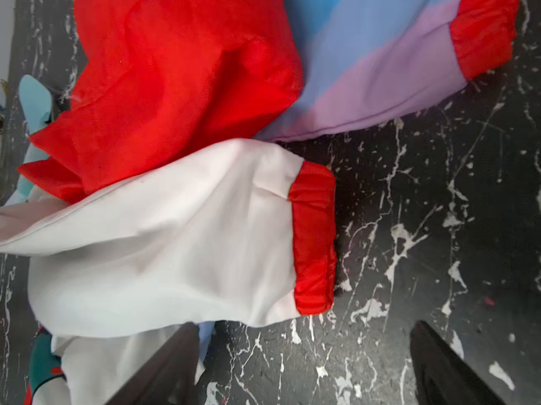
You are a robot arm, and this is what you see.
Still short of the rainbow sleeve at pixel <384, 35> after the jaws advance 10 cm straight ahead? No.
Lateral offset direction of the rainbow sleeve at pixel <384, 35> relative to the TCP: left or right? Right.
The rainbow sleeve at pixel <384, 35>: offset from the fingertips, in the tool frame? Right: 3.6 cm; up: 8.6 cm; forward: 8.1 cm.
